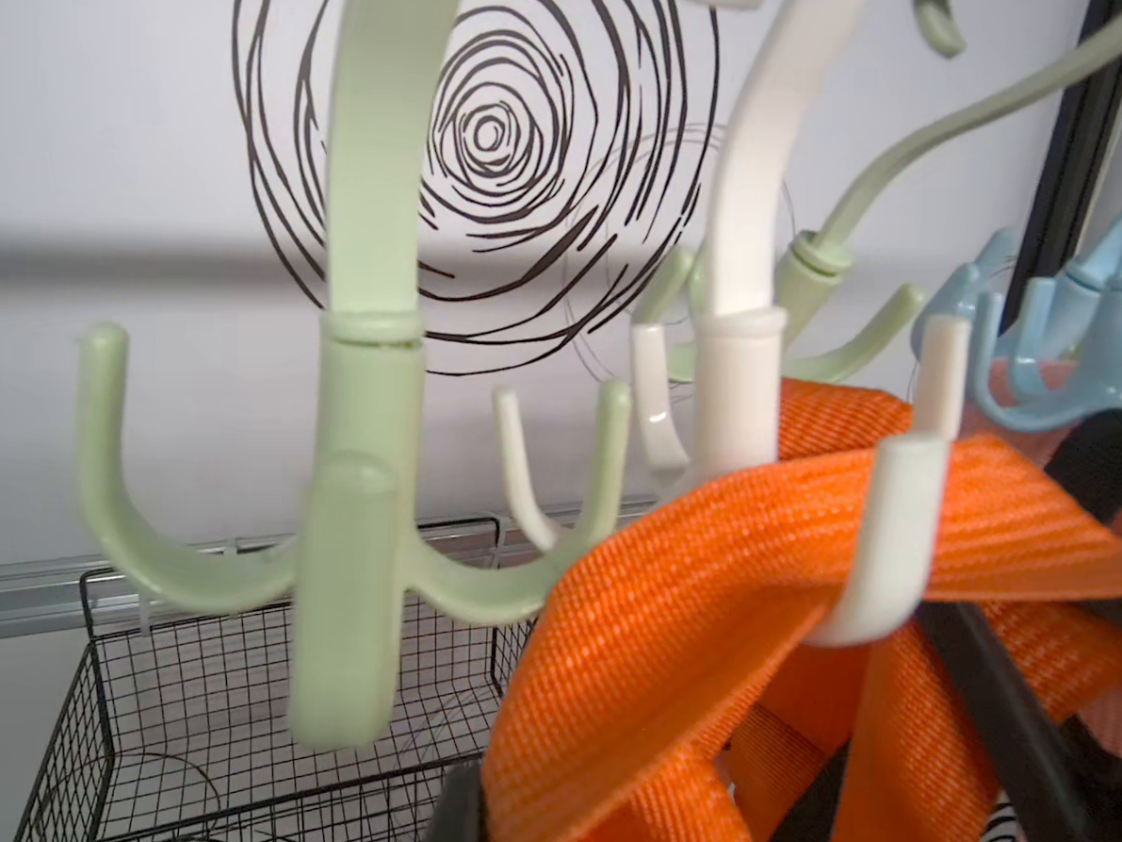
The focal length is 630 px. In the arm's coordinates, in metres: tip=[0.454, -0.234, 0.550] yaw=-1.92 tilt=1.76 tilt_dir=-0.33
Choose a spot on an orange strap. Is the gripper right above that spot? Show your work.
Orange strap: at (602, 811)
Going straight down, the gripper lands at: (487, 785)
Error right in the picture ≈ 0.013 m
Error up in the picture ≈ -0.016 m
Picture right, in the arm's axes = (cos(yaw), sin(yaw)) = (cos(-1.92), sin(-1.92)) = (-0.342, -0.940)
Picture up, in the arm's axes = (-sin(yaw), cos(yaw)) = (0.940, -0.342)
Move = error right × picture right + error up × picture up = 0.013 × (-0.342, -0.940) + (-0.016) × (0.940, -0.342) = (-0.019, -0.007) m
Goal = tip + move = (0.454, -0.234) + (-0.019, -0.007) = (0.435, -0.241) m
Distance to move = √((-0.019)² + (-0.007)²) = 0.02025 m
Lined up (within 0.02 m)? 0.02025 ≥ 0.02, so no
